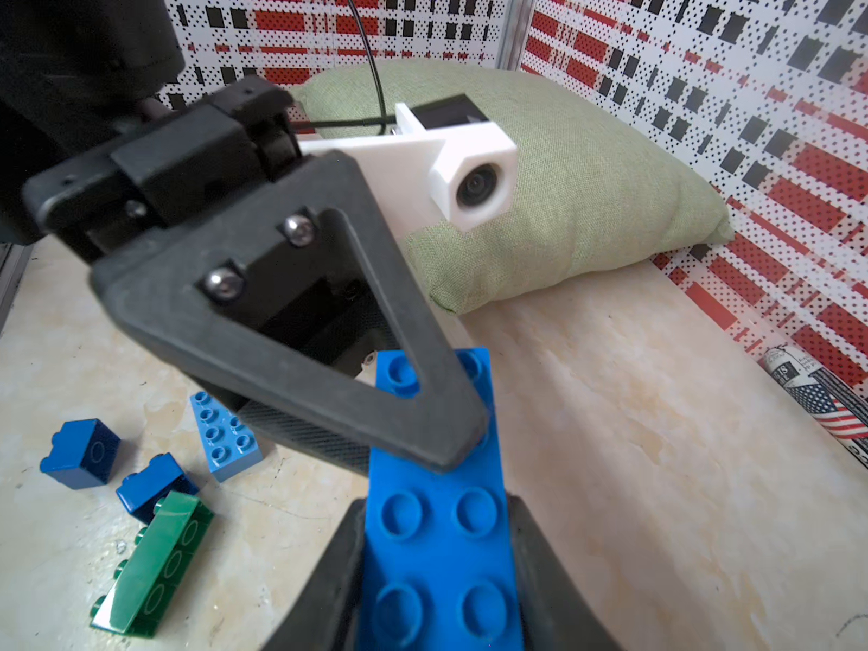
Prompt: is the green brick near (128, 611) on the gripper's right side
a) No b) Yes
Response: a) No

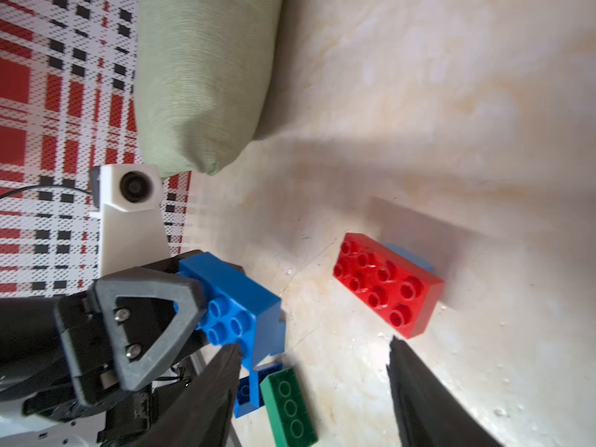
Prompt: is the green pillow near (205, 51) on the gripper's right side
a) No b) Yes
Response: a) No

